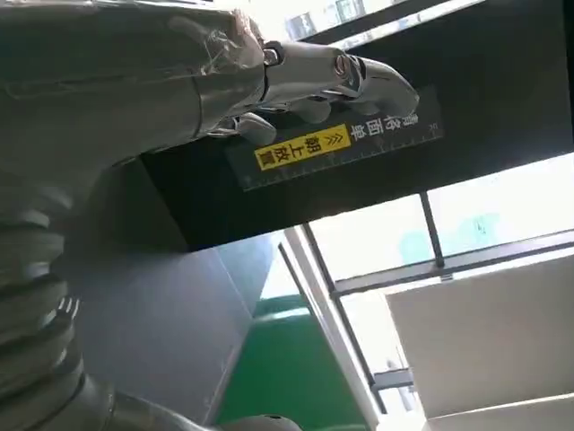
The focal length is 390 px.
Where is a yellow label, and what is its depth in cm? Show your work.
Pixel: (295, 150)
Edge pixels: (256, 161), (348, 134)
Apparent size = √((348 - 256)² + (161 - 134)²) = 96 px
Real size ≈ 8.7 cm
Distance = focal length · real size / apparent size = 390 · 8.7 / 96 = 35.3 cm
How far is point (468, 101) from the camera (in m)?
0.320
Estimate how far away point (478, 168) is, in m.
0.343
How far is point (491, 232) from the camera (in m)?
2.348
